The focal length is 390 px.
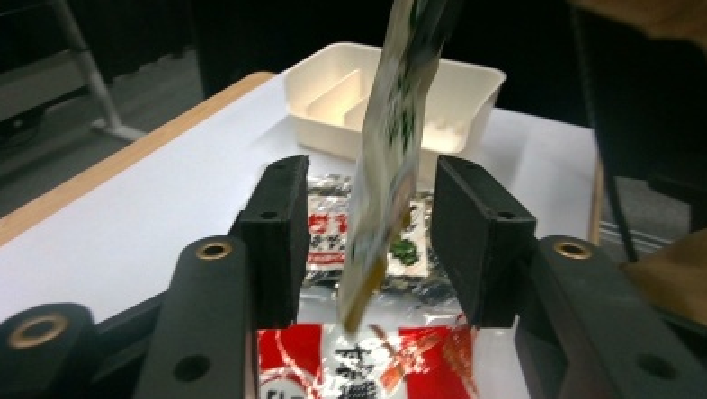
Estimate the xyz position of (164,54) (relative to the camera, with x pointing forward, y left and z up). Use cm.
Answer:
(251.5, 122.7, 94.0)

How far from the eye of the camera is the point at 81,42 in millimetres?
1575

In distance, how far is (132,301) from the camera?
326mm

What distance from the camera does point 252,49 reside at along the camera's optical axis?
1412 mm

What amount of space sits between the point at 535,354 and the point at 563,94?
30.71 inches

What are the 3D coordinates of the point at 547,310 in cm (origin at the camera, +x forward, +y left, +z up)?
(6.8, -3.4, -1.9)

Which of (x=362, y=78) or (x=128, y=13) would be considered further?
(x=128, y=13)

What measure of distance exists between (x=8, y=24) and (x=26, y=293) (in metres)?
1.862

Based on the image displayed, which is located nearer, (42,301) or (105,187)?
(42,301)

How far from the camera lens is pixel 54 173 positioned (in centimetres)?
159.7

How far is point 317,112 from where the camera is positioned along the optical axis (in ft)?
1.606

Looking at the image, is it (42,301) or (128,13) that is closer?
(42,301)

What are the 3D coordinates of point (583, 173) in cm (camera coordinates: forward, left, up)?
(46.6, -27.3, 3.1)

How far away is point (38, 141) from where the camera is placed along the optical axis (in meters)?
1.794

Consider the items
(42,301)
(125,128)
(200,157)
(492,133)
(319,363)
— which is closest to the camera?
(319,363)

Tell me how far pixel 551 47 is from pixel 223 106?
58.4 cm

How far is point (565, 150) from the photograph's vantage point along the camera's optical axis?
504 millimetres

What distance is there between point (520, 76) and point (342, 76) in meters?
0.398

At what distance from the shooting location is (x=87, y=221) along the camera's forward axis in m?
0.401

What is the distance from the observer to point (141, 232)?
15.32 inches

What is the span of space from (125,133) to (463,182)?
2.038 meters

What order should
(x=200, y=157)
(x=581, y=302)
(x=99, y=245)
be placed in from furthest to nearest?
(x=200, y=157) > (x=99, y=245) > (x=581, y=302)
